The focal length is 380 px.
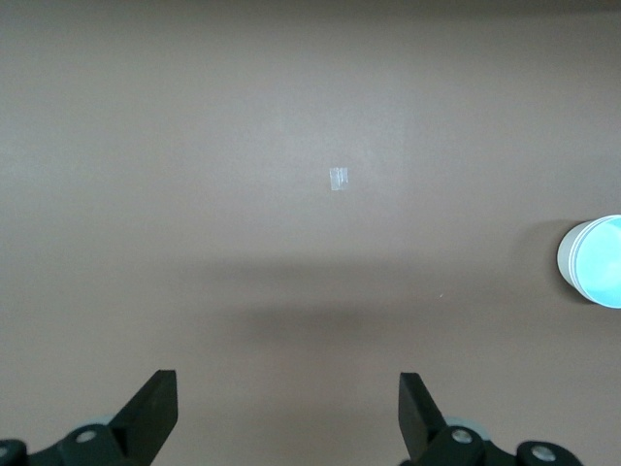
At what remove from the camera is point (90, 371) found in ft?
1.807

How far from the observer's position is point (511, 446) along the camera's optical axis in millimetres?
555

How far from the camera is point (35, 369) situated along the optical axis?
55.1 centimetres

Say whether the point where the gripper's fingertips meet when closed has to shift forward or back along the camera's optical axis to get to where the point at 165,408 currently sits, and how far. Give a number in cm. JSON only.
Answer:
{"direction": "back", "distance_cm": 2.6}

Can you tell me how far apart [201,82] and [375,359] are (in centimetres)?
46.1

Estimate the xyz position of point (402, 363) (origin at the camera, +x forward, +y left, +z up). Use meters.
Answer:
(0.545, -0.129, -0.183)

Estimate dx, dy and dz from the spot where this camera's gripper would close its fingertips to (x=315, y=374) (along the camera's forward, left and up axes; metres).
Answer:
(0.383, -0.014, -0.137)

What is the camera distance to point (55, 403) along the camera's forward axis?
556mm

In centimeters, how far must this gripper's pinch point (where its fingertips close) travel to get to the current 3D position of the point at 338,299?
37.7

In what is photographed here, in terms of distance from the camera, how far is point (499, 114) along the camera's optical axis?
1.680 feet

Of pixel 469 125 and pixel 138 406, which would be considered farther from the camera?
pixel 469 125

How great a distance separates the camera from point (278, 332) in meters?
0.542

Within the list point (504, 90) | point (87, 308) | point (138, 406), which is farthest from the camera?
point (87, 308)

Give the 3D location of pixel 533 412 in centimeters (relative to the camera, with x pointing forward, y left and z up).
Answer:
(55.0, -32.4, -25.8)

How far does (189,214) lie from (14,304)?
293 mm

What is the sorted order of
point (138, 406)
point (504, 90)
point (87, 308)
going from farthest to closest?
1. point (87, 308)
2. point (504, 90)
3. point (138, 406)

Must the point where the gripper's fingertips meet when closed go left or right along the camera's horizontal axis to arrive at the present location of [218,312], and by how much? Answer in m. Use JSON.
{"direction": "left", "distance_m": 0.126}

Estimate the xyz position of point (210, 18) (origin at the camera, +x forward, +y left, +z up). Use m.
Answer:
(0.504, 0.140, 0.295)

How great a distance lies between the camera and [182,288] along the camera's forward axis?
538 millimetres

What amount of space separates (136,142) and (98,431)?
0.492 m

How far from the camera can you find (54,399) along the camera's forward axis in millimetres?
555

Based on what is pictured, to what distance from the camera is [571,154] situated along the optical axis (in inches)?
20.31

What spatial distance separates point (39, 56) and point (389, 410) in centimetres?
70.1

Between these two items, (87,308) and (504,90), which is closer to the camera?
(504,90)

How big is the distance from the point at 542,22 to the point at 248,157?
17.14 inches

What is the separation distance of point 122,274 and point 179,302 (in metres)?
0.090

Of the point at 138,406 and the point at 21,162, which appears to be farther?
the point at 21,162
